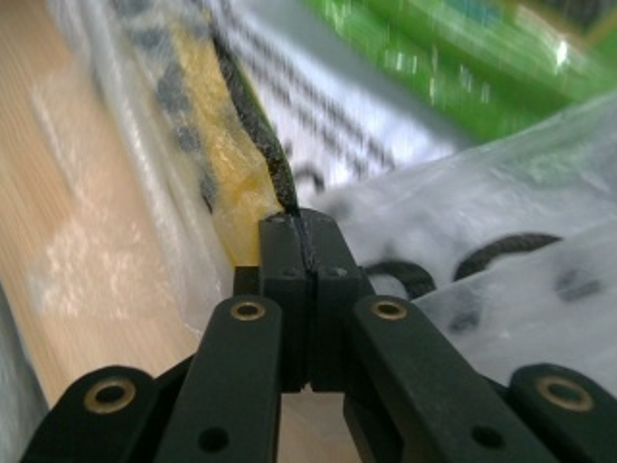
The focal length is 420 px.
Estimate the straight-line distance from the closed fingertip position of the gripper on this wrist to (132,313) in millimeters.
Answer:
67

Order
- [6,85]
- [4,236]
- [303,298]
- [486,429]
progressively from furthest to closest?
1. [6,85]
2. [4,236]
3. [303,298]
4. [486,429]

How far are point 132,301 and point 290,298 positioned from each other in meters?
0.084

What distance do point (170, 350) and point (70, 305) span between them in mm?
50

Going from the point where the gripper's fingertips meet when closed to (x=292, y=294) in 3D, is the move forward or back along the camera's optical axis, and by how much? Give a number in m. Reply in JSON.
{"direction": "back", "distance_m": 0.035}

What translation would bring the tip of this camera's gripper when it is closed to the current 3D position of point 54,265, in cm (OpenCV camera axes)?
(-9.3, 0.6, 3.6)

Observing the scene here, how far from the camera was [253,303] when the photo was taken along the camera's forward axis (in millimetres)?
72

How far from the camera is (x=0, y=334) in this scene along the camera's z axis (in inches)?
5.64

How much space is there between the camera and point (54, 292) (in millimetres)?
145

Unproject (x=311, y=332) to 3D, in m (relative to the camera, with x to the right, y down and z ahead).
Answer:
(0.000, 0.020, 0.081)

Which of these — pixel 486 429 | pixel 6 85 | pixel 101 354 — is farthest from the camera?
pixel 6 85

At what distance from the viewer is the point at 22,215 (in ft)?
0.516

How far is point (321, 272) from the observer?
7.8 centimetres

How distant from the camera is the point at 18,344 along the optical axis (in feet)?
0.469

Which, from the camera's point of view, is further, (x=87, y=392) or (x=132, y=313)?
(x=132, y=313)

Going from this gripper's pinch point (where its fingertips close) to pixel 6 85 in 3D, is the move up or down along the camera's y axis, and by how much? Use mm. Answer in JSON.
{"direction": "up", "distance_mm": 75}

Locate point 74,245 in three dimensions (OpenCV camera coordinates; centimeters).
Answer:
(-8.8, 0.5, 14.9)

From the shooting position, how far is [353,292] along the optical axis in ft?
0.257

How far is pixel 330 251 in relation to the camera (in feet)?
0.280

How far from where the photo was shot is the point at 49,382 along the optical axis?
13.3cm

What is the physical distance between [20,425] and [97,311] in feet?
0.141

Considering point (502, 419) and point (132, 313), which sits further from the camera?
point (132, 313)

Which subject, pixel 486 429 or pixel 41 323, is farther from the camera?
pixel 41 323

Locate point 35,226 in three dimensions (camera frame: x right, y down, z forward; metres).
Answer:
(-0.107, -0.002, 0.154)

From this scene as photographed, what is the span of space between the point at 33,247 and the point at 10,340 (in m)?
0.035

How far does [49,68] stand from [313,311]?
0.181 meters

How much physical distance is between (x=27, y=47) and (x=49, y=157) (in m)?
0.071
